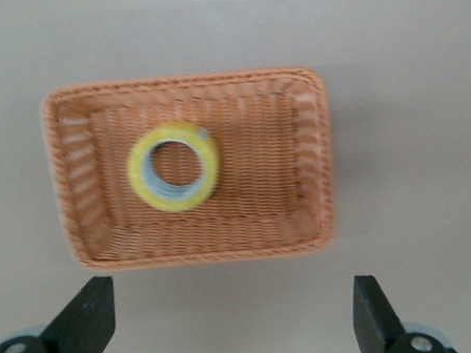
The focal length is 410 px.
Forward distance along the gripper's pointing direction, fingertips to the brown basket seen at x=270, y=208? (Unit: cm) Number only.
39.8

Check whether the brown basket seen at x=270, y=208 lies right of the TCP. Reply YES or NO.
YES

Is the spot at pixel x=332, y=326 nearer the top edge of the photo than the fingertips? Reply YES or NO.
NO

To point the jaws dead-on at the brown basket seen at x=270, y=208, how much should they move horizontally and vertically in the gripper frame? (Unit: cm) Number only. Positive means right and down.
[2.3, 8.0]

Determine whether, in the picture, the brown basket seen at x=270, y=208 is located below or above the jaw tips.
above

